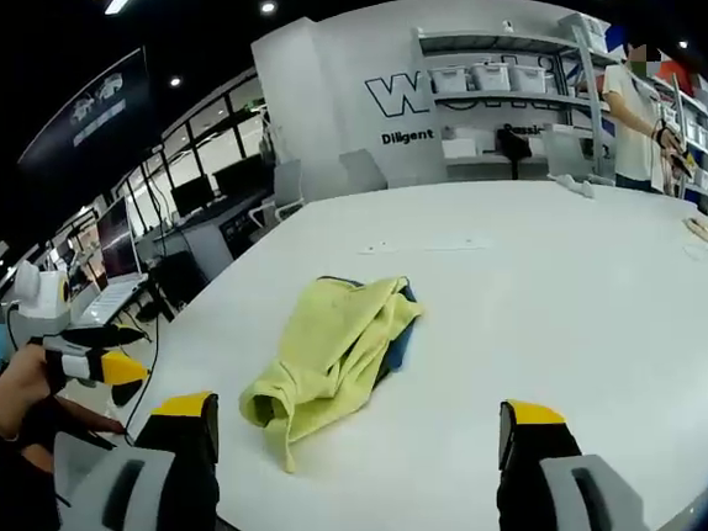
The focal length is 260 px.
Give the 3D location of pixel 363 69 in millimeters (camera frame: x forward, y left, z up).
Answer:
(2131, -93, 2037)

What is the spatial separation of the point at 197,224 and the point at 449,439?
2448 millimetres

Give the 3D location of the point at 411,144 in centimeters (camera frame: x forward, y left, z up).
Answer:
(243.6, -58.5, 125.3)

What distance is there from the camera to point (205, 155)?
11.531 ft

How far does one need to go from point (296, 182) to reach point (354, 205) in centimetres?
127.3

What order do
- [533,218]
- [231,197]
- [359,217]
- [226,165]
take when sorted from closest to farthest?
[533,218] → [359,217] → [231,197] → [226,165]

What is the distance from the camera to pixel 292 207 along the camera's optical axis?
6.705 ft

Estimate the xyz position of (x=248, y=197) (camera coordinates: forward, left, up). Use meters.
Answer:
(2.358, 1.032, 0.680)

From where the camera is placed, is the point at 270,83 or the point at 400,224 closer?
the point at 400,224

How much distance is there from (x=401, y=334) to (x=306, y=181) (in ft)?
8.592

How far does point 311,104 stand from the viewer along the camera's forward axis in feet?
7.562

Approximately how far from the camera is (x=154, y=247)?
2.464 metres

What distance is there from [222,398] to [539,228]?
29.50 inches

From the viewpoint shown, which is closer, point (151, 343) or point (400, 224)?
point (151, 343)

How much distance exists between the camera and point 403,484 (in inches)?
6.81

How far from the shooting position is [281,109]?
7.646 feet

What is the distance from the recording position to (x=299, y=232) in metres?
0.882

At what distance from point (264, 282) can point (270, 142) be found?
227.8 centimetres

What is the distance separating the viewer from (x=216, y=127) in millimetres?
3216

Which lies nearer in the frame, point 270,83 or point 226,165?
point 270,83

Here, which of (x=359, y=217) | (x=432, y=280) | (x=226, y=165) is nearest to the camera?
(x=432, y=280)

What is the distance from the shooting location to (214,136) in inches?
130.22

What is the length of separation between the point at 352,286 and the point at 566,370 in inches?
14.12
